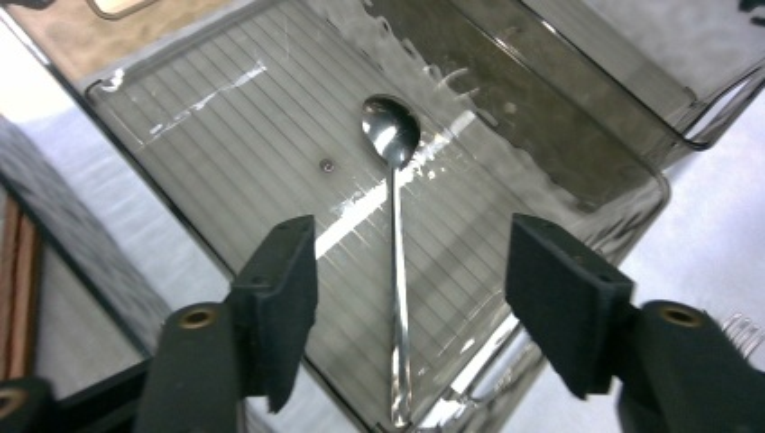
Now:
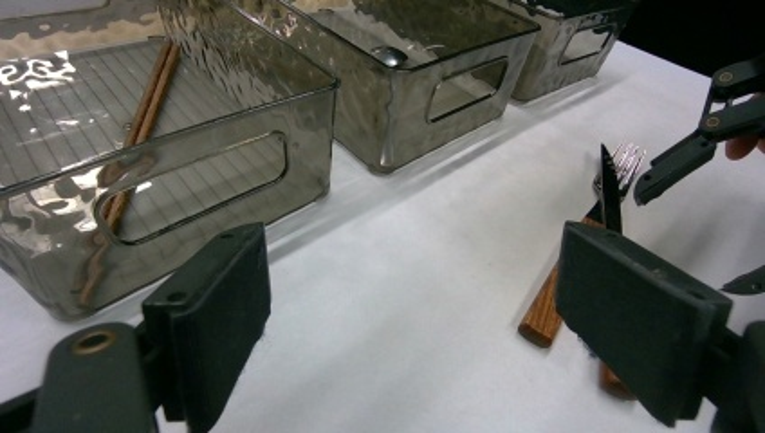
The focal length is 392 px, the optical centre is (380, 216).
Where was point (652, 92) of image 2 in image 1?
out of view
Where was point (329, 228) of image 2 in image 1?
out of view
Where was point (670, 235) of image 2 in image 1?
out of view
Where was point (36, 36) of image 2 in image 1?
out of view
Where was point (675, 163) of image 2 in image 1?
out of view
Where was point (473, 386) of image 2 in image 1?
out of view
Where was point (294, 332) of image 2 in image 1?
out of view
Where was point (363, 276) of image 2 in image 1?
out of view
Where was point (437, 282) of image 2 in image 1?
out of view
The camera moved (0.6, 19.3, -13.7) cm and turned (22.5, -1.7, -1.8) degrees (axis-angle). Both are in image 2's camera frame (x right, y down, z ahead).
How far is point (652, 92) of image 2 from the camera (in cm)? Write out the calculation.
Same point in image 1: out of view, so can't triangulate
Depth ≈ 41.9 cm
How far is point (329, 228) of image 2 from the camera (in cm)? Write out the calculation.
Same point in image 1: out of view, so can't triangulate
Depth ≈ 22.8 cm
